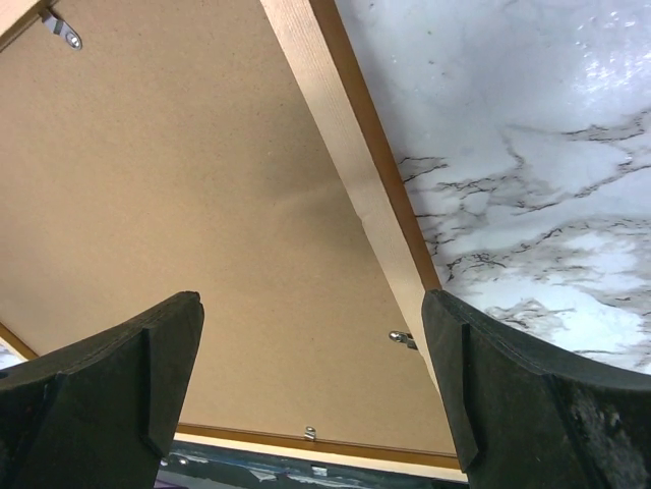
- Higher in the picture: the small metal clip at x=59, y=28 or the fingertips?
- The small metal clip at x=59, y=28 is higher in the picture.
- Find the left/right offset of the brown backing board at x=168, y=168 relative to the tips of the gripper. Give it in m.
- Approximately 0.065 m to the left.
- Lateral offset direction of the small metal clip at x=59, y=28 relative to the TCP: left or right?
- Going by the photo, left.
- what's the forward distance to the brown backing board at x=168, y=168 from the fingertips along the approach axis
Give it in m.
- Looks like 0.061 m.
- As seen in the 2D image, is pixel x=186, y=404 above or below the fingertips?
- Pixel x=186, y=404 appears below the fingertips in the 2D image.
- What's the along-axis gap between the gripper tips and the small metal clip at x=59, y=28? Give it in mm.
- It's 95 mm.
